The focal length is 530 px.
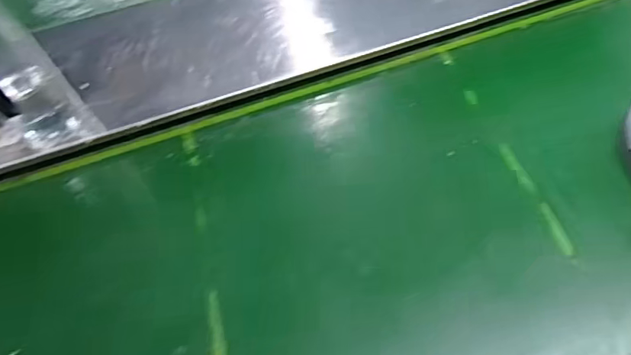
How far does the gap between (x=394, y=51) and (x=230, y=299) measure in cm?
38.1

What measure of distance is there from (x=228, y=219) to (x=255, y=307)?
10.2 centimetres

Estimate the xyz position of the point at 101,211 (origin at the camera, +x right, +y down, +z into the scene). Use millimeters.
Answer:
(-268, 40, 751)

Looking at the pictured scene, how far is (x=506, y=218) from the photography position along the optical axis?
1.690 ft

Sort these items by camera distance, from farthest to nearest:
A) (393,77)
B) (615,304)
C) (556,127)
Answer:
(393,77) → (556,127) → (615,304)

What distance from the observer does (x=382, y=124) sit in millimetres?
625

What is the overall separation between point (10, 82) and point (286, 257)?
355 millimetres

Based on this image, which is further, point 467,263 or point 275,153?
point 275,153

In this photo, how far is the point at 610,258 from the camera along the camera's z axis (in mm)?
477

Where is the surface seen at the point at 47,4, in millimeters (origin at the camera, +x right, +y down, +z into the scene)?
(-1045, -698, 2266)

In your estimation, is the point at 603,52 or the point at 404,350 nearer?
the point at 404,350

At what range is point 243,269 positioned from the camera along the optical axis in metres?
0.542

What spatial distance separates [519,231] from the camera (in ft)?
1.655

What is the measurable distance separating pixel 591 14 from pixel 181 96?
1.837 ft

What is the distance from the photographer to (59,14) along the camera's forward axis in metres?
2.196

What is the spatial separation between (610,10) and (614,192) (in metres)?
0.304

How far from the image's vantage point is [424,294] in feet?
1.608

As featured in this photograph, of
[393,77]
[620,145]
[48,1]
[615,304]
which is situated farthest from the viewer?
[48,1]

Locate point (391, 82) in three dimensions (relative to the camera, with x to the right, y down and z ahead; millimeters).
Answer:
(97, -119, 655)

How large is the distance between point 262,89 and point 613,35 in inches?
18.43

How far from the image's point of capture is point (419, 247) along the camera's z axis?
0.525 meters

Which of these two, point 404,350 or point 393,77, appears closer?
point 404,350

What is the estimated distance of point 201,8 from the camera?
0.805 m
